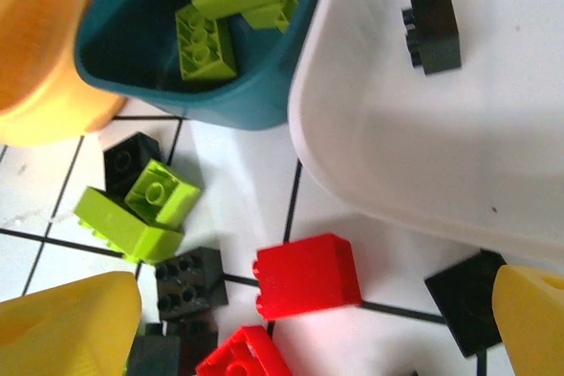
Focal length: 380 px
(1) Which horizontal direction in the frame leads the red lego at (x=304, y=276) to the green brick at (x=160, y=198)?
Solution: left
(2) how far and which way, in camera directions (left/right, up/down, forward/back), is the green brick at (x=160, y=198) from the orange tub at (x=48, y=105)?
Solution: right 3.3 inches, down 2.3 inches, back 0.9 inches
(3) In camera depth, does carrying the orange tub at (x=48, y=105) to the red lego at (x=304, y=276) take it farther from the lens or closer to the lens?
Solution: closer
